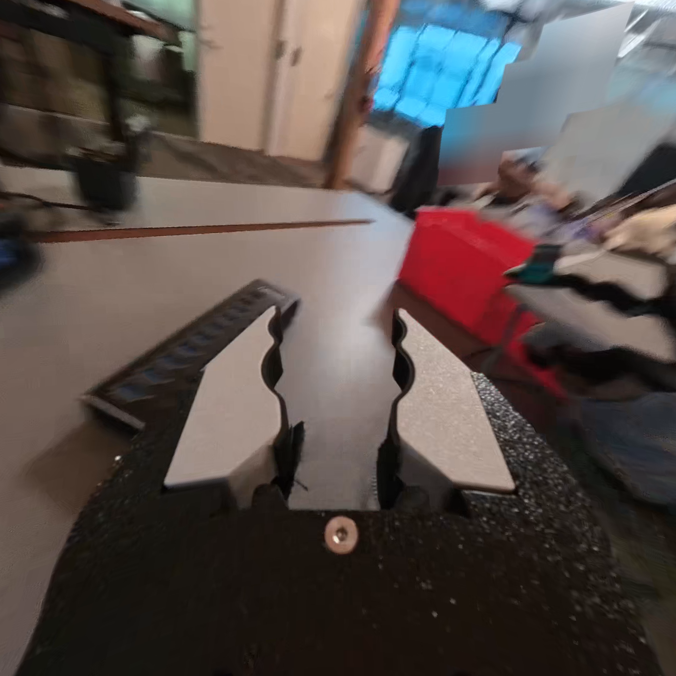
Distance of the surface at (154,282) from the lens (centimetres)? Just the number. 26.1
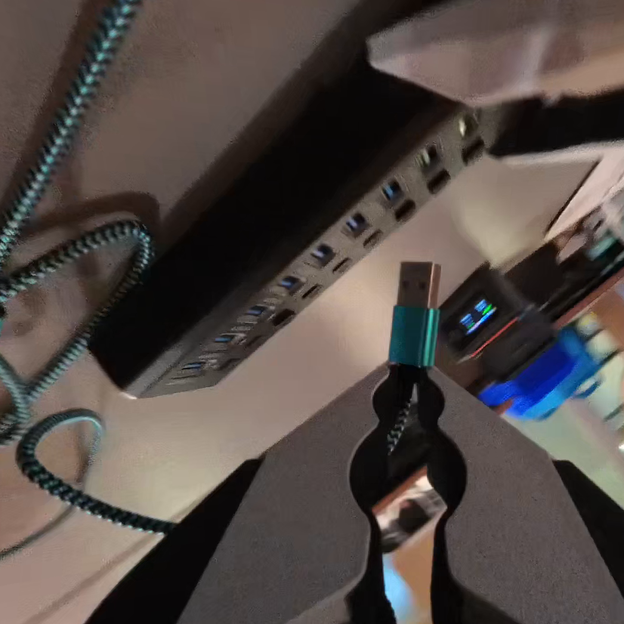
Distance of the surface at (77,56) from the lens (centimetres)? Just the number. 10.8
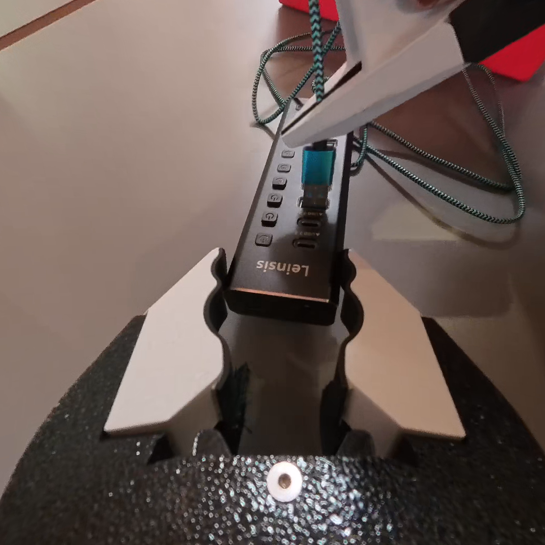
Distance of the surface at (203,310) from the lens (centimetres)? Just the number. 9.4
